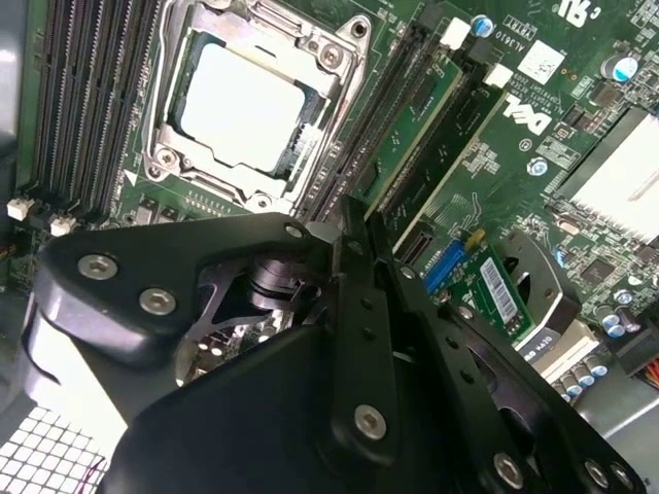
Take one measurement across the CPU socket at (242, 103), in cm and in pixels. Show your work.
Physical size ≈ 7.8 cm
Edge pixels: (155, 90), (343, 119)
Size in pixels = √((343 - 155)² + (119 - 90)²) = 190 px
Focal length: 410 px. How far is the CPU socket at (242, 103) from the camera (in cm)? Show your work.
Depth = focal length · physical size / size in pixels = 410 · 7.8 / 190 = 16.8 cm
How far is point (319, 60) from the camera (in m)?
0.154
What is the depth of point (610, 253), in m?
0.191
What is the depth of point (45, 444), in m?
0.350
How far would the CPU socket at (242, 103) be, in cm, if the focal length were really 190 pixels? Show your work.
Depth = focal length · physical size / size in pixels = 190 · 7.8 / 190 = 7.8 cm
